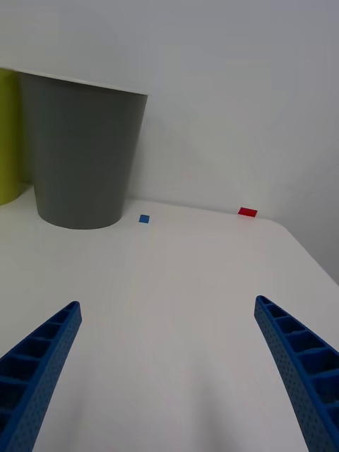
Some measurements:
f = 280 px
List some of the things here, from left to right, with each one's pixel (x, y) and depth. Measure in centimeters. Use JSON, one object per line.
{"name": "gray cup", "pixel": [83, 138], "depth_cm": 39.9}
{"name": "blue square sticker", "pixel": [143, 218], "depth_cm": 56.2}
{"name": "red sticker", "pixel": [248, 212], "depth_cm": 68.3}

